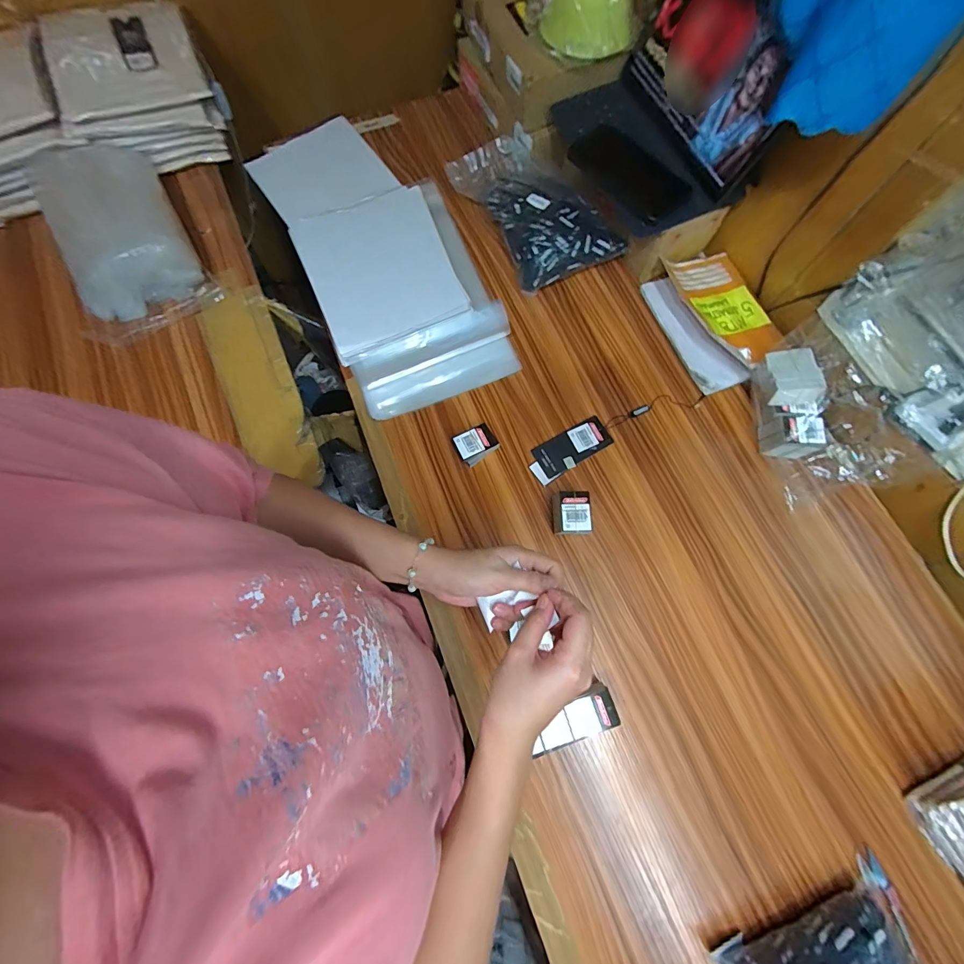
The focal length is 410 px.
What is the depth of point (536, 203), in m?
0.614
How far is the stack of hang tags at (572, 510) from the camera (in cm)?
52.6
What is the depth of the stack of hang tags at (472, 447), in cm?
56.9
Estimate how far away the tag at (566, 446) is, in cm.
57.5
